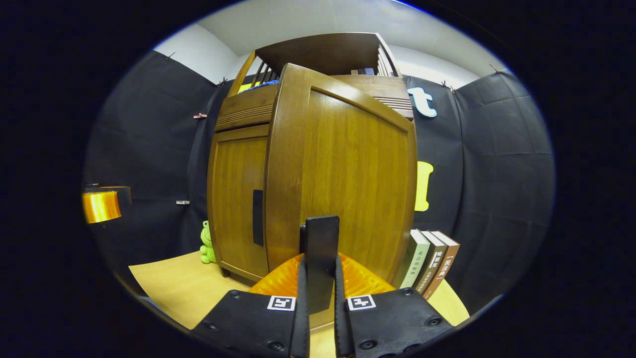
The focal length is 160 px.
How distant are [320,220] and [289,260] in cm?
4.9

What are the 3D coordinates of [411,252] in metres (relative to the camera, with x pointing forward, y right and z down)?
(0.377, 0.274, 0.235)

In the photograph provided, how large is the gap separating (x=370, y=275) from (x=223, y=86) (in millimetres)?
1528

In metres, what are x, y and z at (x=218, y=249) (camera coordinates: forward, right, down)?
(0.407, -0.331, 0.251)

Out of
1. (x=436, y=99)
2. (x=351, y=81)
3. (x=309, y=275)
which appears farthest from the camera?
(x=436, y=99)

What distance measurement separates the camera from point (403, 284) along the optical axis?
0.35 m

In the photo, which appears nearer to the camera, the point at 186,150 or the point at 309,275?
the point at 309,275

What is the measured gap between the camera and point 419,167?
789mm

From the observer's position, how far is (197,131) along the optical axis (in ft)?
2.76

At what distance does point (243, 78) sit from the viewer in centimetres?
47.0

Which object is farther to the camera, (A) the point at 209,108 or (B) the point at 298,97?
(A) the point at 209,108

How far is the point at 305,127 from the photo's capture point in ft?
0.48

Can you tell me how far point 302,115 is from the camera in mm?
143

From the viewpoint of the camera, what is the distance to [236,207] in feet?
1.23

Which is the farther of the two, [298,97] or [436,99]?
[436,99]

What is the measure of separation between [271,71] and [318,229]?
1037mm

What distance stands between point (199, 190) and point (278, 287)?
1109 millimetres

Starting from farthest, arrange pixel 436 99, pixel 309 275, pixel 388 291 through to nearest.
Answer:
pixel 436 99, pixel 309 275, pixel 388 291

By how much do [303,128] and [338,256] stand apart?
139 mm

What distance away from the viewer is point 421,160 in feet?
2.59

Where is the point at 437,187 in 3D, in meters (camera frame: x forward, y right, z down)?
(0.774, 0.711, 0.030)

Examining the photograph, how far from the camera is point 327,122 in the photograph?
0.16m

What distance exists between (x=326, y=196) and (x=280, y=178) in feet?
0.17
